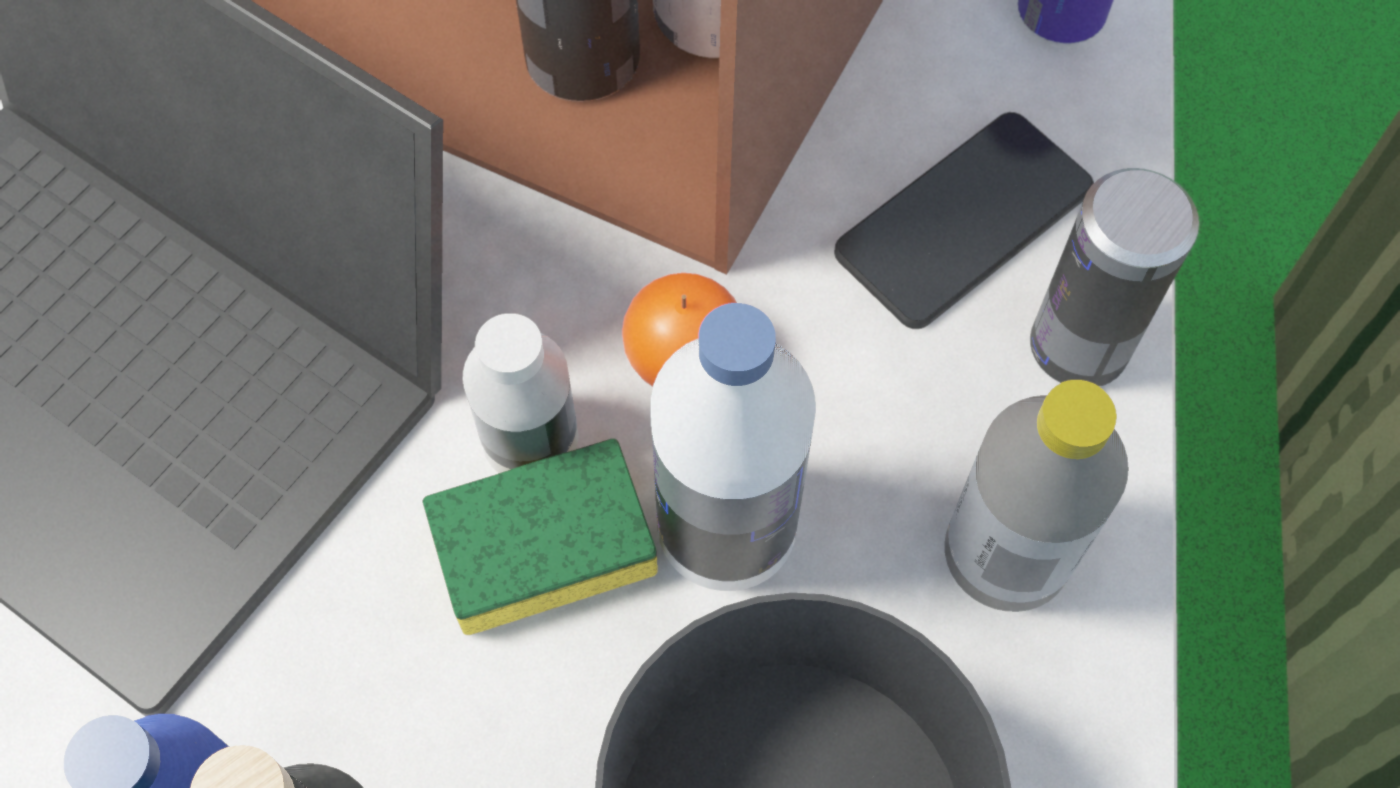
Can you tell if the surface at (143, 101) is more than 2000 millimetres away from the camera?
nope
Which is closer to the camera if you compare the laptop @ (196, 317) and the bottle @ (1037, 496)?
bottle
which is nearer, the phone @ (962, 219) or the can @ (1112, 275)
can
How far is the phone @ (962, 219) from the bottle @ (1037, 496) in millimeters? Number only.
240
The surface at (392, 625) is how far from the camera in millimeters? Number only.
773
